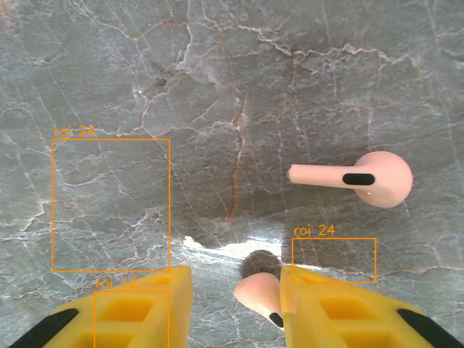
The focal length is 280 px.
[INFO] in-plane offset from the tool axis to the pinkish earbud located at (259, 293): 0.008 m right, then 0.009 m down
